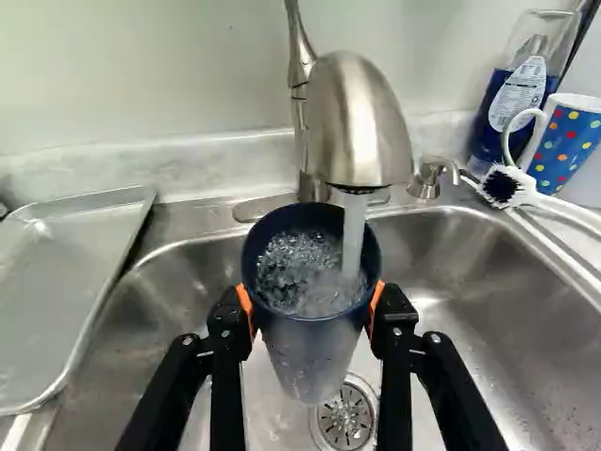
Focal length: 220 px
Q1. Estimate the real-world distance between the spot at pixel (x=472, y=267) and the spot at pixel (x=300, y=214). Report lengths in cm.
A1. Straight line: 37.0 centimetres.

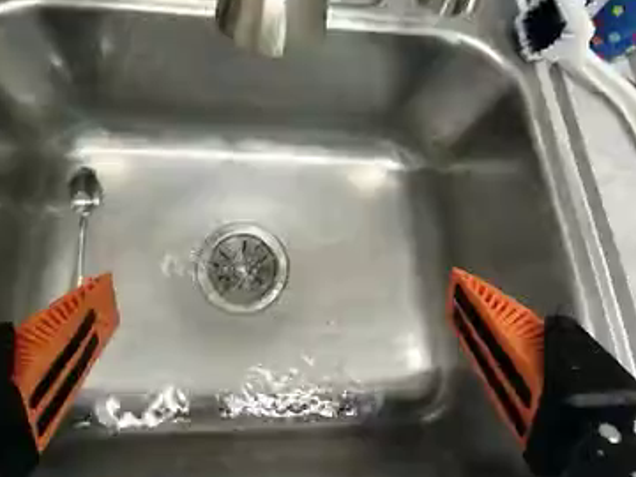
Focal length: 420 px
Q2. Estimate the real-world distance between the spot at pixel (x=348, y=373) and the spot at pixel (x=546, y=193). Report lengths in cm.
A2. Straight line: 29.1 centimetres.

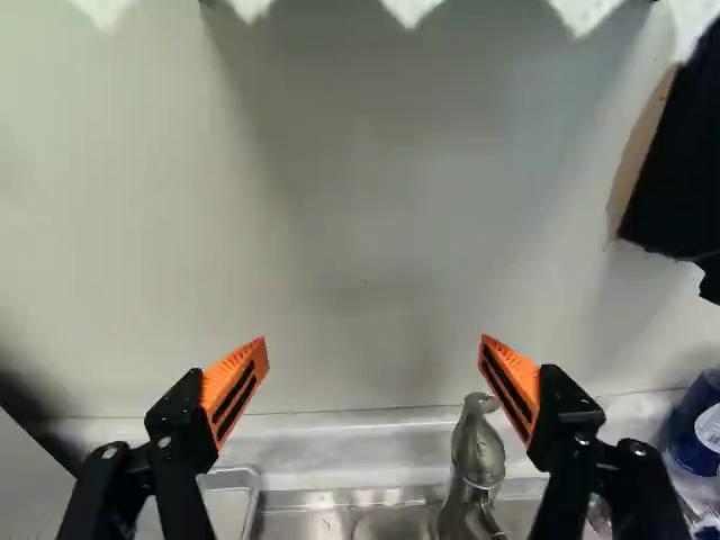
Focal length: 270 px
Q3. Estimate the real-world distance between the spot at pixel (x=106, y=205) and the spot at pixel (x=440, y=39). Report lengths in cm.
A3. Straight line: 29.9 centimetres.

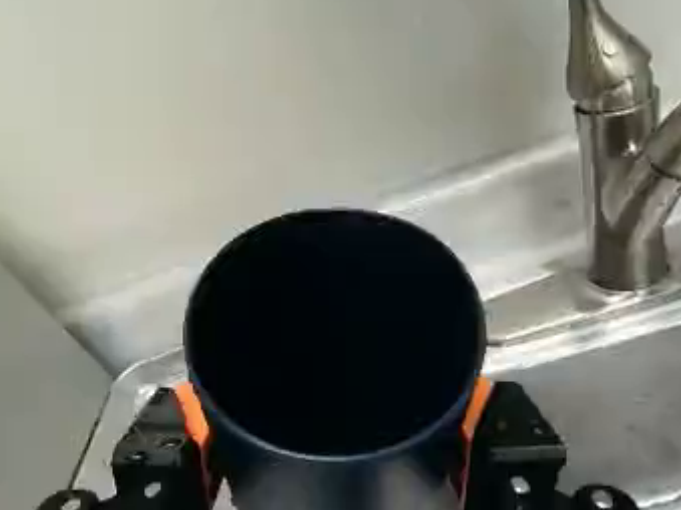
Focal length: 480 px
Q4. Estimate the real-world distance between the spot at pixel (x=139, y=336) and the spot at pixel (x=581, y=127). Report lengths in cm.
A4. Straight line: 44.2 centimetres.

